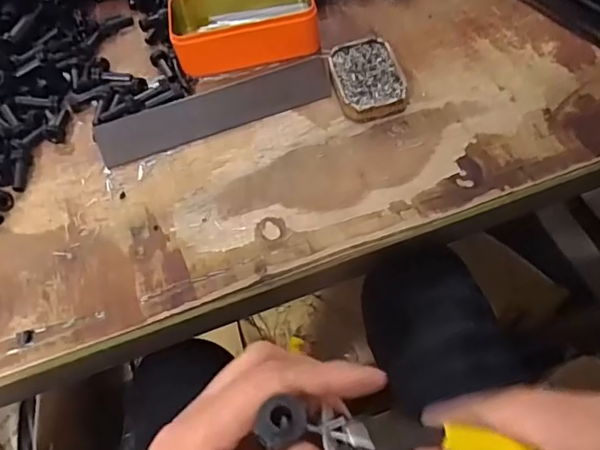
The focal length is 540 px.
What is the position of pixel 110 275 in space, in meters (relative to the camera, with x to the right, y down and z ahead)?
(-0.152, 0.040, 0.438)

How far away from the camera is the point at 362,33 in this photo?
21.71 inches

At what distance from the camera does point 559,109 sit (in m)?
0.467

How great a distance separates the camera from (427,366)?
456 mm

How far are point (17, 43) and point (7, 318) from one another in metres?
0.295

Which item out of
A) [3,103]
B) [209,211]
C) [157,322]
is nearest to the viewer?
[157,322]

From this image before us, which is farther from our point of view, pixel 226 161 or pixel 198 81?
pixel 198 81

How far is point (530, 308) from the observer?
1.151 m

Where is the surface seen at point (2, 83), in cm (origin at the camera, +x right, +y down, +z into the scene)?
(-29.0, -13.8, 53.6)

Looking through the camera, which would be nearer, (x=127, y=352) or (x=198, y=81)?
(x=127, y=352)

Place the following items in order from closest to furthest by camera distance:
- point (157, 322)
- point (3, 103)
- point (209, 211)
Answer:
point (157, 322)
point (209, 211)
point (3, 103)

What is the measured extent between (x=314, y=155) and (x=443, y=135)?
11.5 centimetres

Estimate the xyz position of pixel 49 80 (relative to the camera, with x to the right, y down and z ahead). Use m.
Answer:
(-0.246, -0.142, 0.539)

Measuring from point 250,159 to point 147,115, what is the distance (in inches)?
4.16

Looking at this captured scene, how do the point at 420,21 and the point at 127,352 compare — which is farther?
the point at 420,21

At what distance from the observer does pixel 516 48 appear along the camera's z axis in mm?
514

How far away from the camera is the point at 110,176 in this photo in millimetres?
491

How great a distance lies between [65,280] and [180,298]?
0.324 ft

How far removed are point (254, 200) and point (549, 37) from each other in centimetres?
32.5

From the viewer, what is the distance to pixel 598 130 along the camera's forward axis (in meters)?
0.452

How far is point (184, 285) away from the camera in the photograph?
426 millimetres

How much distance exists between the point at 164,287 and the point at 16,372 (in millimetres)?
119

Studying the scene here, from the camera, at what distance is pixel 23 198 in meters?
0.491
